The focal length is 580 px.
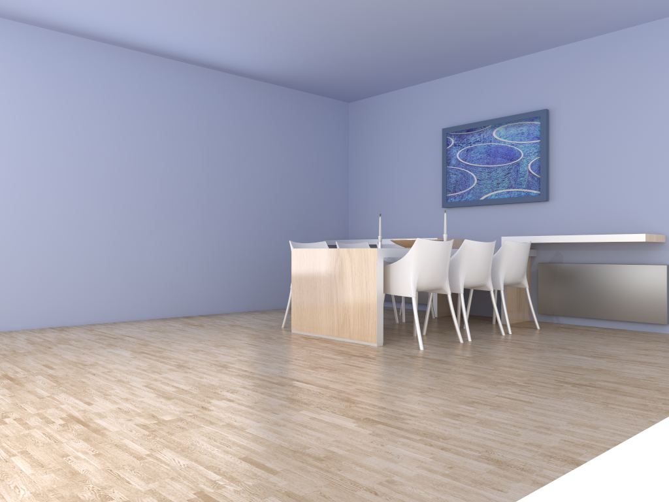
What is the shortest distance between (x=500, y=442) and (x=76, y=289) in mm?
4482

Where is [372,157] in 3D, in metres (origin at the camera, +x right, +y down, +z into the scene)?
(0.49, -1.20, 7.50)

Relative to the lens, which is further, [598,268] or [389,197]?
[389,197]

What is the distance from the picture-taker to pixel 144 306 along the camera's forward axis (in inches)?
230

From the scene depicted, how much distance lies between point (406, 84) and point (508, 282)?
301 centimetres

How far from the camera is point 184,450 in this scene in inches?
79.4

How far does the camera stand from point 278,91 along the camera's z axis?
23.0ft

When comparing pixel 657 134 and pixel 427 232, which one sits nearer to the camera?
pixel 657 134

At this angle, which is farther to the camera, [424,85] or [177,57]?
[424,85]

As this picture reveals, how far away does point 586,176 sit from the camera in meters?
5.45

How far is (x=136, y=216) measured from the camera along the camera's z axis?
5803mm

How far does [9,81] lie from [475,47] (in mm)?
4289

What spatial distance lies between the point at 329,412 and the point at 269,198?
4680 mm

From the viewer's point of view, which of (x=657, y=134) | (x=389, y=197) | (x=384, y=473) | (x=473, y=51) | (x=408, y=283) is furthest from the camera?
(x=389, y=197)

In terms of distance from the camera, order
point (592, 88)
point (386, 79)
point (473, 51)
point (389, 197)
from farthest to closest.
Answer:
point (389, 197) → point (386, 79) → point (473, 51) → point (592, 88)

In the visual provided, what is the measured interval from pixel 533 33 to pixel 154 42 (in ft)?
11.7

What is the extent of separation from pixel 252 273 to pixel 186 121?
1.84m

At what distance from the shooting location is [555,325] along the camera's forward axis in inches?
214

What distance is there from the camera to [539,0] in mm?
4616

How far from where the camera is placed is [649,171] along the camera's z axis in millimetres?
5047

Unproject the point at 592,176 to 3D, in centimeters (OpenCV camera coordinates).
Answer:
(241, -70, 541)

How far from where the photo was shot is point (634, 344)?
434 centimetres

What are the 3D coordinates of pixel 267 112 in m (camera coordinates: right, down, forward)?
(-0.80, -1.64, 6.89)
